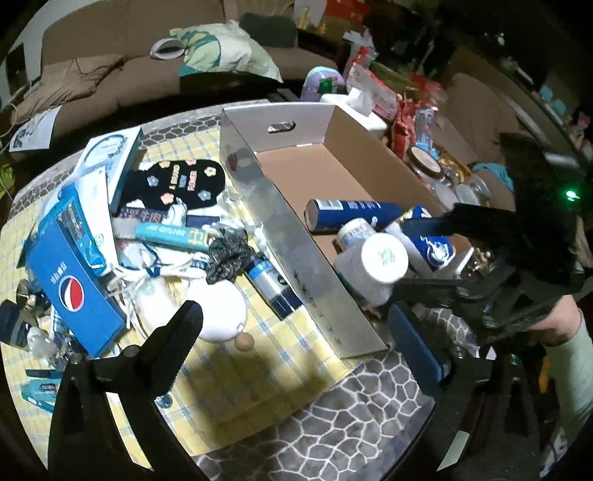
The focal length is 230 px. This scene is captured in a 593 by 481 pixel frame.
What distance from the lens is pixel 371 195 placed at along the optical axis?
1.451ft

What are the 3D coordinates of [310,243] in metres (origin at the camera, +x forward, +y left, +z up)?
(0.223, -0.015, -0.004)

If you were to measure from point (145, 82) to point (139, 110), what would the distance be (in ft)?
0.40

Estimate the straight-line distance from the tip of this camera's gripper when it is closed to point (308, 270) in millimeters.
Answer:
118

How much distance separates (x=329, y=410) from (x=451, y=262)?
0.877ft

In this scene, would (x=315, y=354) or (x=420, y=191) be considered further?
(x=420, y=191)

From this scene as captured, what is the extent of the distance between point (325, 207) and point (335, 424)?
0.972 feet

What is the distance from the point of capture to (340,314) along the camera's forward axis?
0.727ft

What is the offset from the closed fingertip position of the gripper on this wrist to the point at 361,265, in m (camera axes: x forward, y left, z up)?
(0.028, -0.048, 0.016)

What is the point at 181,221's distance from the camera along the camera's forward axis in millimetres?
292

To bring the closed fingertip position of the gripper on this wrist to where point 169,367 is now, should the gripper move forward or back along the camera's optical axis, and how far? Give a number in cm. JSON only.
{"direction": "back", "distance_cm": 6.1}

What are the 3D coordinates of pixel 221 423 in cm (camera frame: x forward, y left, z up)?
(18.6, 8.3, -21.0)

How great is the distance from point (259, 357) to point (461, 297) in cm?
22.3

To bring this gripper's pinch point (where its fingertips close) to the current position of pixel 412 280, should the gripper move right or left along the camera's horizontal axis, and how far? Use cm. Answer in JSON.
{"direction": "right", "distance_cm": 7.5}

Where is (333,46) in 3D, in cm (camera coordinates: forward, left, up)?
(106.6, -24.4, 123.6)

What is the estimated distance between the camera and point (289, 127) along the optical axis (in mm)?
427

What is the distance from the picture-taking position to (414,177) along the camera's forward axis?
0.34m

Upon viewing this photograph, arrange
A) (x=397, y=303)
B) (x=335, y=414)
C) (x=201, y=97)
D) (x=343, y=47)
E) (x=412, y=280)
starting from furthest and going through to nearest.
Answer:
(x=343, y=47) > (x=201, y=97) > (x=335, y=414) > (x=412, y=280) > (x=397, y=303)

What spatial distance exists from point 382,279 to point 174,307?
221mm

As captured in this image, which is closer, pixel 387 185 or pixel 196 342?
pixel 196 342

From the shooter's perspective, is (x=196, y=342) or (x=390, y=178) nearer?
(x=196, y=342)

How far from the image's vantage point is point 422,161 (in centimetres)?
38.9

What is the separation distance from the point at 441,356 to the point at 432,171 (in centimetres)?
42.4

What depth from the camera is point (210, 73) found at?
724mm

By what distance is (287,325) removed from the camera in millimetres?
273

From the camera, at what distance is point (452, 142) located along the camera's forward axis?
1.02 m

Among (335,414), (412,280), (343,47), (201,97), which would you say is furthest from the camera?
(343,47)
